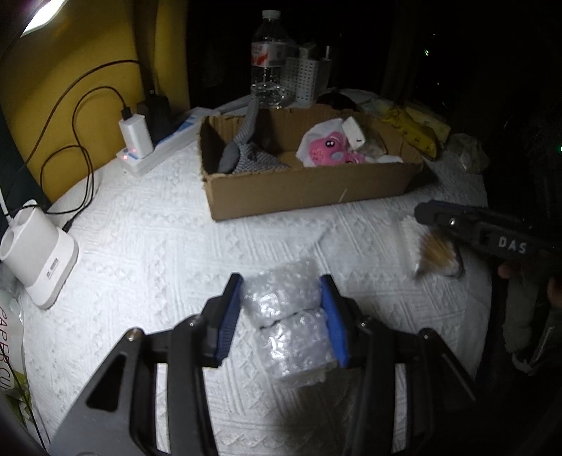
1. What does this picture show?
A gripper with blue-lined jaws is at a clear plastic-wrapped item on a white-covered table, with an open cardboard box of soft items behind it.
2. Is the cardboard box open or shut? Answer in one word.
Open
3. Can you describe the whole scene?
A table with a textured white cover holds a cardboard box containing a pink toy and grey fabric-like items, with a clear bottle behind it and white electrical devices with black cables on the left. In the foreground, a black gripper with blue pads is at a clear plastic-wrapped item. Another dark device marked DAS reaches in from the right, near a small clear packet.
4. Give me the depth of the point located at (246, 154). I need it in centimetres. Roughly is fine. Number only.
21
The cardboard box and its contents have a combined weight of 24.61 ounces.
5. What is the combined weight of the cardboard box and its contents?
The cardboard box and its contents weigh 24.61 ounces together.
